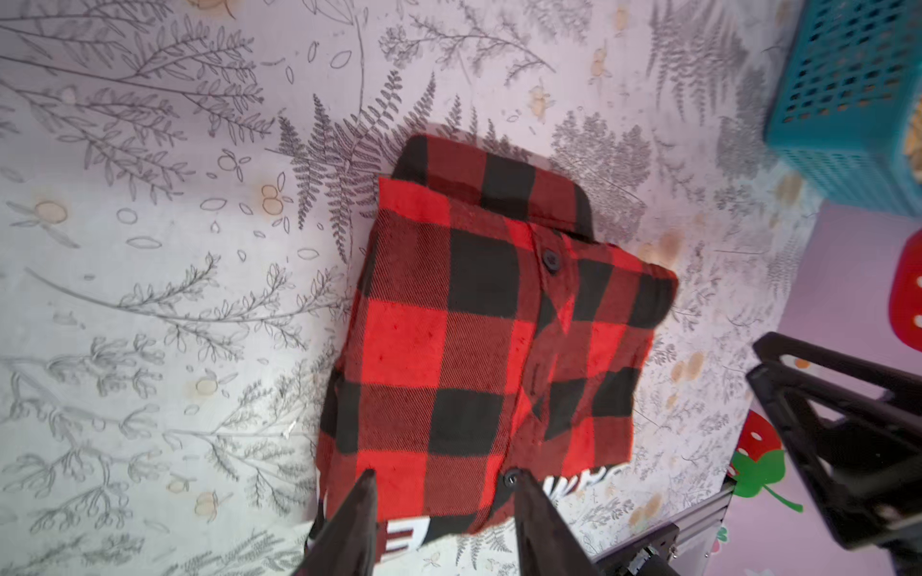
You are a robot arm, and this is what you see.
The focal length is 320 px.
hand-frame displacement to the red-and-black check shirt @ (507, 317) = right: 1.3 in, up: 0.1 in, forward: 3.5 in
